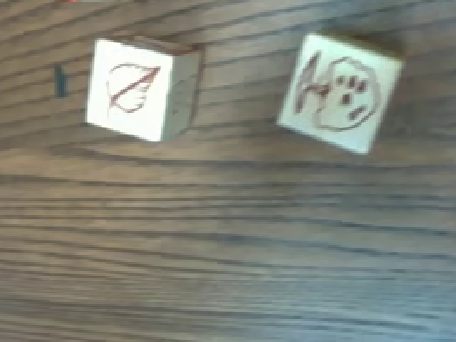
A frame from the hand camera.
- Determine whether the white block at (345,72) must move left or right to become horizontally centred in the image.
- Left.
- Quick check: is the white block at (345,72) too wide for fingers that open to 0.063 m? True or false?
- False.
